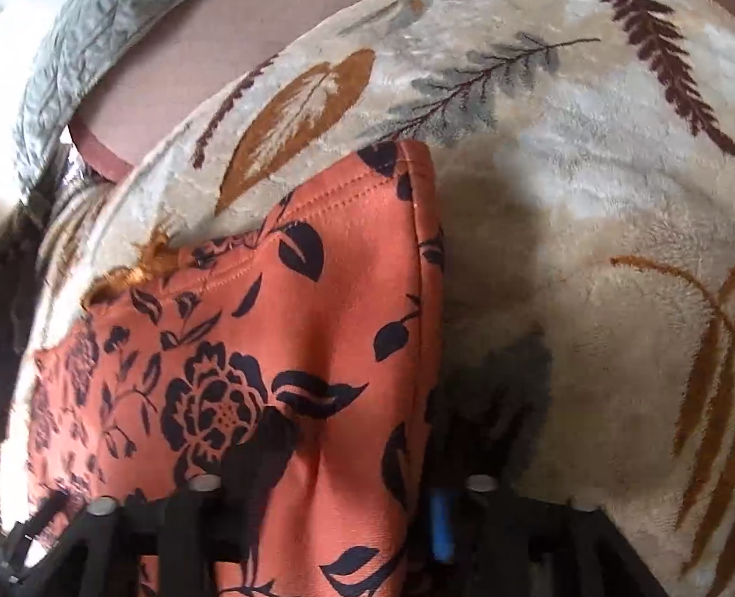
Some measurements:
Where along the depth axis is the spot at (419, 516), counting from the camera?
Options: 8.4 centimeters | 14.5 centimeters | 4.8 centimeters | 25.1 centimeters

8.4 centimeters

Do you think the spot at (289, 125) or the spot at (290, 308) is closer to the camera?
Options: the spot at (289, 125) | the spot at (290, 308)

the spot at (290, 308)

From the camera, how far is the spot at (123, 210)?
Options: 38.3 centimeters | 11.2 centimeters | 20.7 centimeters

38.3 centimeters

Is the gap between the camera and the spot at (57, 208) smaller than 100 centimeters?
Options: Yes | No

Yes

